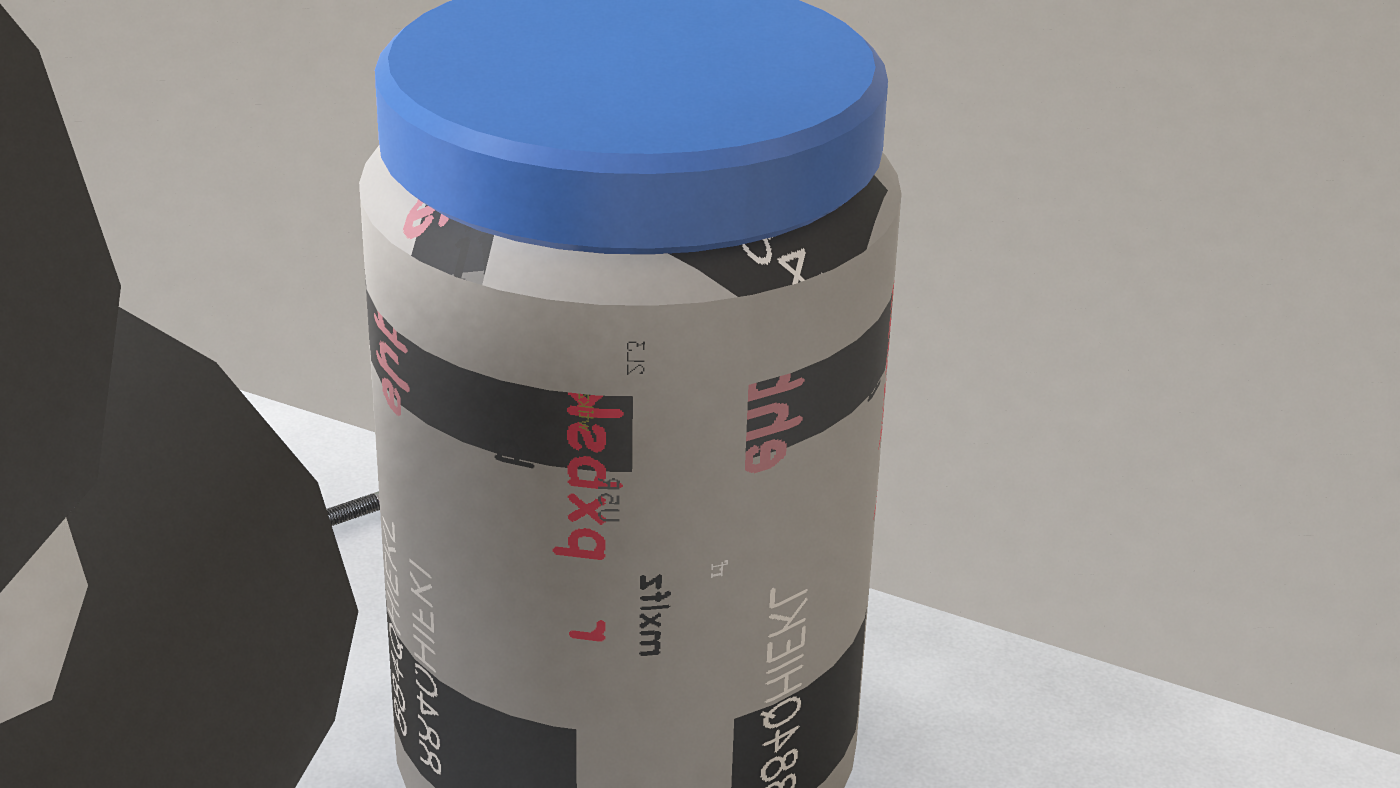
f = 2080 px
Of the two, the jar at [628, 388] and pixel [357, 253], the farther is pixel [357, 253].
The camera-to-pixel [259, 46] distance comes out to 297 cm.
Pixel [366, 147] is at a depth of 268 cm.
